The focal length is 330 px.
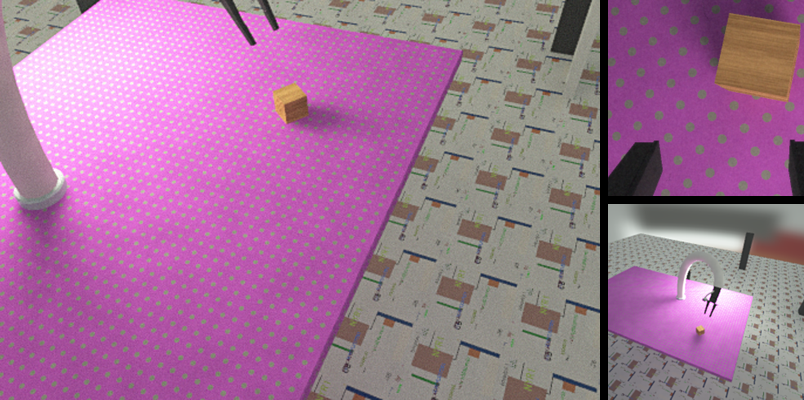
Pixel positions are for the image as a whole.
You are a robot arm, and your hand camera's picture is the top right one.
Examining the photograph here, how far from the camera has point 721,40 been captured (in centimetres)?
28.3

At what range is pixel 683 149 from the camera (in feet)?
0.929

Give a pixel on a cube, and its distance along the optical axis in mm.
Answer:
(758,56), 223 mm

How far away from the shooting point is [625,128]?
0.298 meters

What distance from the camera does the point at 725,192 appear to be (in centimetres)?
27.1

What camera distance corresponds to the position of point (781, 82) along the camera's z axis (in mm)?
217

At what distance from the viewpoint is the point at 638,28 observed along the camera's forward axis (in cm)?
30.3

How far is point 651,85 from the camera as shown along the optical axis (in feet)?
0.969

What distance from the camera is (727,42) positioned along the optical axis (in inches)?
9.03
